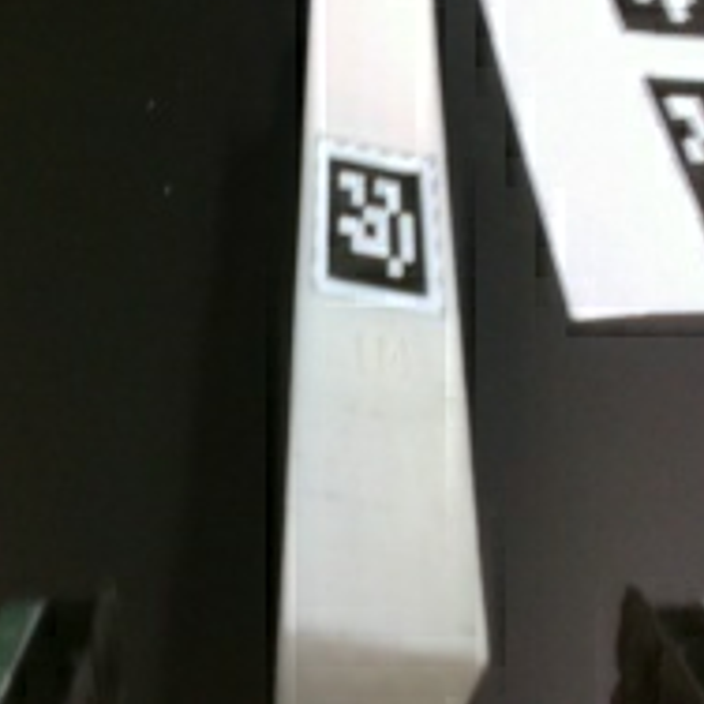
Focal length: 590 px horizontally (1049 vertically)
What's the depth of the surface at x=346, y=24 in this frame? Roughly 13.8 centimeters.
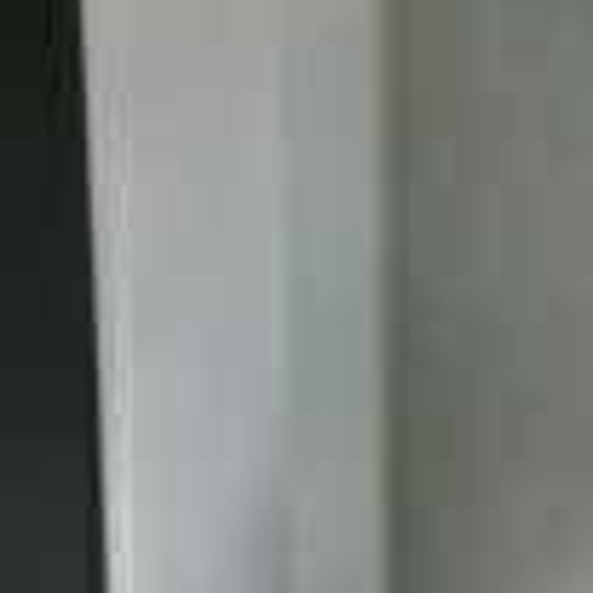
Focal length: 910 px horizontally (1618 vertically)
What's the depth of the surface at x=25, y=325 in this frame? Roughly 12.3 centimeters.
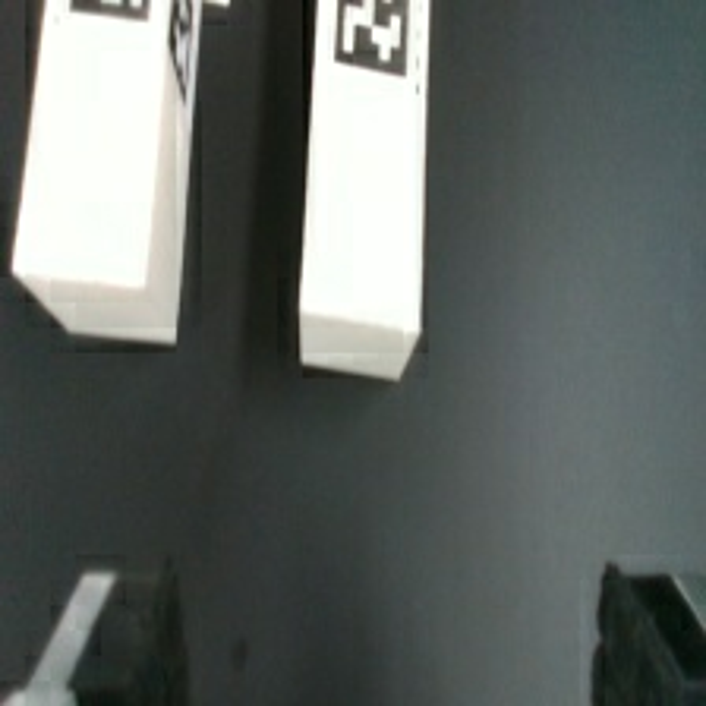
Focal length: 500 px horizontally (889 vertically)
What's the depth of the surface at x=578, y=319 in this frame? Roughly 16.5 centimeters.
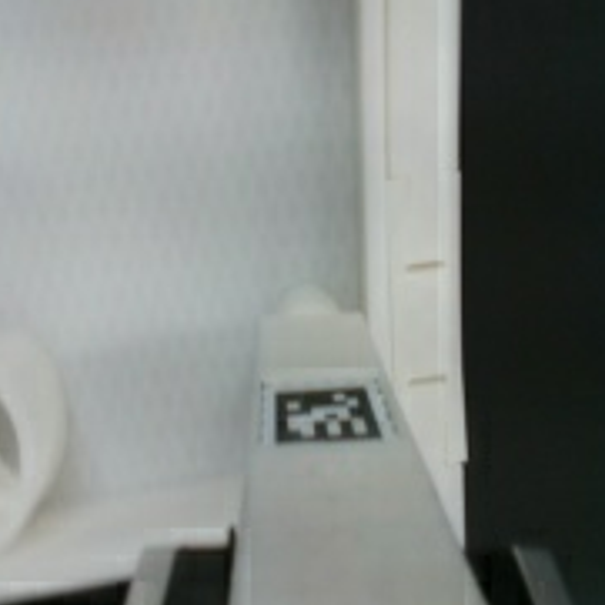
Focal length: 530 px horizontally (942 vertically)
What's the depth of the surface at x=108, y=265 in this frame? Roughly 18.4 centimeters.
